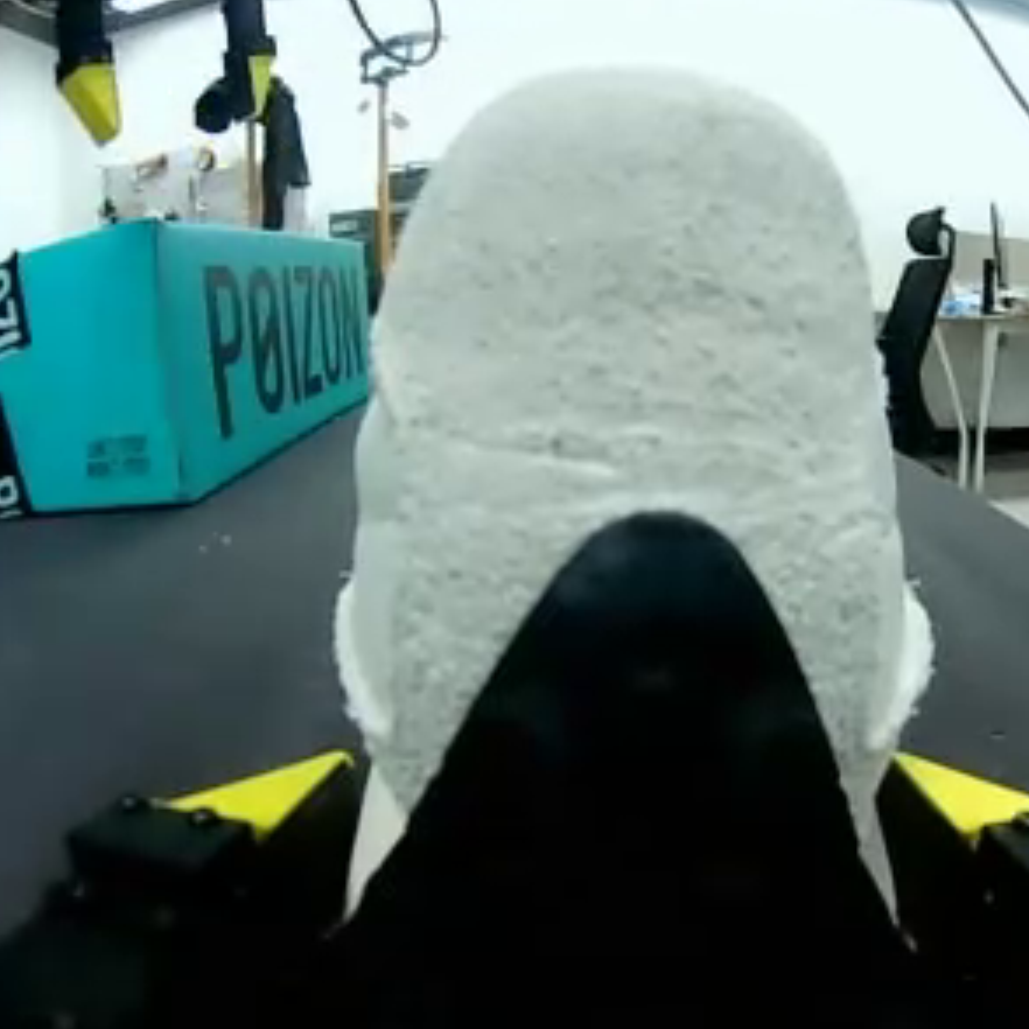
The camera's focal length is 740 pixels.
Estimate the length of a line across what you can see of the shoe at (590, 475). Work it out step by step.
Physical size ≈ 5.8 cm
Edge pixels: (354, 466), (892, 487)
Size in the image = √((892 - 354)² + (487 - 466)²) = 538 px
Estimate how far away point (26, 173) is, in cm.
238.6
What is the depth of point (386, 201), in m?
2.37
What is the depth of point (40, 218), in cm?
255.0
